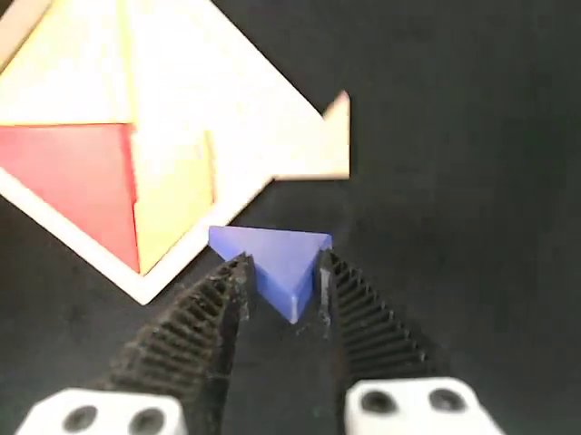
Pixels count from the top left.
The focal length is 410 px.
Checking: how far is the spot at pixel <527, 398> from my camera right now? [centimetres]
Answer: Estimated at 25.5 cm.
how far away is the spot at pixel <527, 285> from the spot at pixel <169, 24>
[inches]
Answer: The distance is about 9.1 in.
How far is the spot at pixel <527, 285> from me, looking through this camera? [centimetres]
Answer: 23.5 cm or so.
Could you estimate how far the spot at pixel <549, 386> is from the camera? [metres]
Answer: It's about 0.253 m away.
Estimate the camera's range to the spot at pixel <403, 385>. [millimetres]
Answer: 79 mm or so.
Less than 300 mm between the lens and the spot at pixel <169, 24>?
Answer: Yep.
